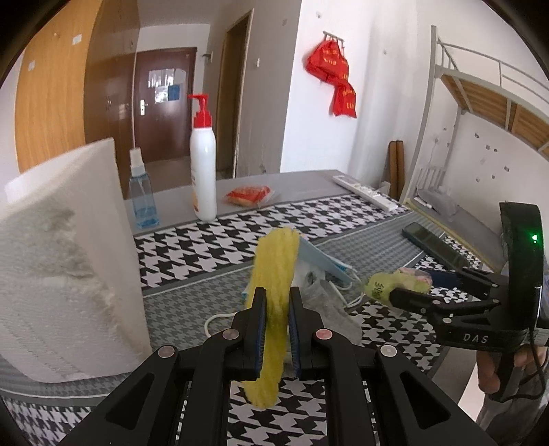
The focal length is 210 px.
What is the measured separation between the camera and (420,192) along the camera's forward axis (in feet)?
4.433

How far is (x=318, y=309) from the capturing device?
189 millimetres

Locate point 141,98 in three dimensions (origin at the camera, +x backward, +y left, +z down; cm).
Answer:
(-230.8, 215.3, -224.6)

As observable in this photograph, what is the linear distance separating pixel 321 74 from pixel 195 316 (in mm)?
1503

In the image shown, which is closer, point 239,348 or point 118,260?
point 239,348

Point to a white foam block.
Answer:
[61, 257]

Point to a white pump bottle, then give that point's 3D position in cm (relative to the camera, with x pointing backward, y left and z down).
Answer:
(202, 164), at (-27.7, 10.5, -10.6)

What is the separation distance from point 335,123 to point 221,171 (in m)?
1.762

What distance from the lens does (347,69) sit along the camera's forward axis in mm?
1055

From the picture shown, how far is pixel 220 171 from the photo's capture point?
272.7 centimetres

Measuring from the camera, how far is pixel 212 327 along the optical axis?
0.184m

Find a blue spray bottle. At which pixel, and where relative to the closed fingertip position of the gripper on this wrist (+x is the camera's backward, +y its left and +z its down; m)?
[142,195], offset (-0.145, 0.207, -0.101)

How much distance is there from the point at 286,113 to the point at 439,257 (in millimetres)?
1266

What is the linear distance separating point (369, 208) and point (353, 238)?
0.511ft

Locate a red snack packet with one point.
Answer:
[247,195]

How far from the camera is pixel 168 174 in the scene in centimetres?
257.2

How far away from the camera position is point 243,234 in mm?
313

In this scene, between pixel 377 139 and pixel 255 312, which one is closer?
pixel 255 312

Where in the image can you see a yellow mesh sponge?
(274, 254)

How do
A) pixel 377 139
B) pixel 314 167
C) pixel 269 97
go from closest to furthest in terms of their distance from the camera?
1. pixel 269 97
2. pixel 314 167
3. pixel 377 139

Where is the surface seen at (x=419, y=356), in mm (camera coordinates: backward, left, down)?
(-164, -156, 128)

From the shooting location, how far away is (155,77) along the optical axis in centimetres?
220.6
